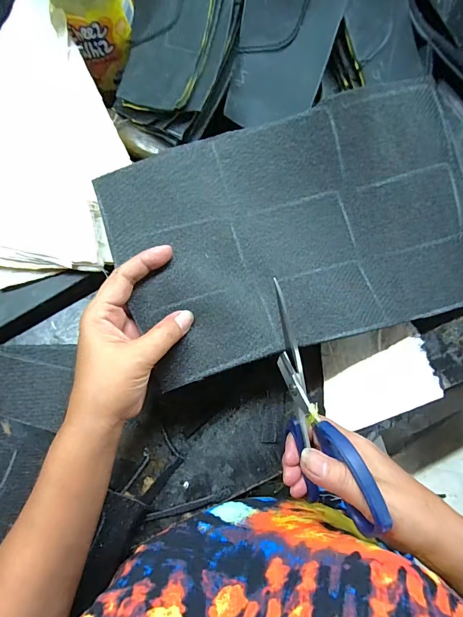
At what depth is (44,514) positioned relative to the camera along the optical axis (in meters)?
0.25

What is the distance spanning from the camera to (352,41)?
1.097ft

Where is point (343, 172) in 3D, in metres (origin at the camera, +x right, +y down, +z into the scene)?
(0.097, -0.114, 0.348)

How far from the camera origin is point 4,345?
0.37m

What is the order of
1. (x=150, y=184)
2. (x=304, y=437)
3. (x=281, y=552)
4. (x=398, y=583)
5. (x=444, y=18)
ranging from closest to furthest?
(x=398, y=583)
(x=281, y=552)
(x=304, y=437)
(x=150, y=184)
(x=444, y=18)

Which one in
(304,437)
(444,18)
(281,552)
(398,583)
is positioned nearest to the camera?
(398,583)

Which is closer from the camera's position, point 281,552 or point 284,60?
point 281,552

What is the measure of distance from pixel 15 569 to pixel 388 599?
9.80 inches

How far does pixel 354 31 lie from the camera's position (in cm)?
33.3

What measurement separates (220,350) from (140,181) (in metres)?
0.16

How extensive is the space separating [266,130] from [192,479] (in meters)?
0.32

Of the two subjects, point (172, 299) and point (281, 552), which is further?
point (172, 299)

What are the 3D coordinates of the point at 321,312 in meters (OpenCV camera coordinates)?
(0.074, 0.006, 0.314)

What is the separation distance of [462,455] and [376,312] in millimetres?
358

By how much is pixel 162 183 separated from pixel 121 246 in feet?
0.21

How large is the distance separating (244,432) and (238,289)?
140 millimetres

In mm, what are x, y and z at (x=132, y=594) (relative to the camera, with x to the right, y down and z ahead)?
(-63, 183, 207)

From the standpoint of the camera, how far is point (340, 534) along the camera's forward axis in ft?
0.80

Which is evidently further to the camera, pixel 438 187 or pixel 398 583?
pixel 438 187

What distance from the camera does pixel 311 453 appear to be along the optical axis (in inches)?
8.98

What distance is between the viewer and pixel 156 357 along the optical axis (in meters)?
0.28

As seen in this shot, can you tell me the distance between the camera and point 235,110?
36.9 centimetres

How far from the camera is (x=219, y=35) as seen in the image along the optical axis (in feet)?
1.15
